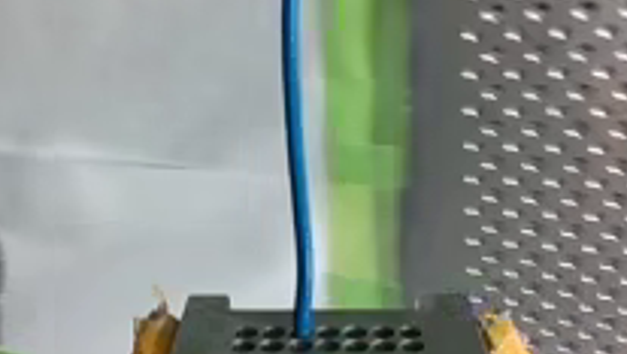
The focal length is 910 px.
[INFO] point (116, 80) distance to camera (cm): 51
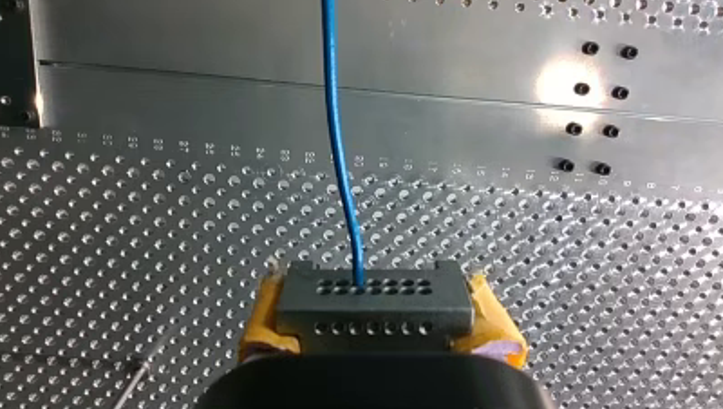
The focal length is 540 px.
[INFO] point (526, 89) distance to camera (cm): 42
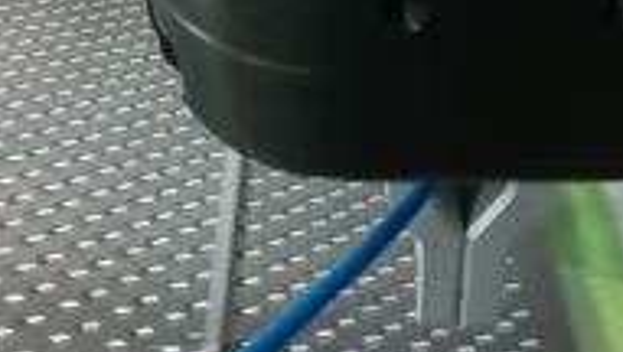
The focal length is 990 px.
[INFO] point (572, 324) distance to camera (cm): 43
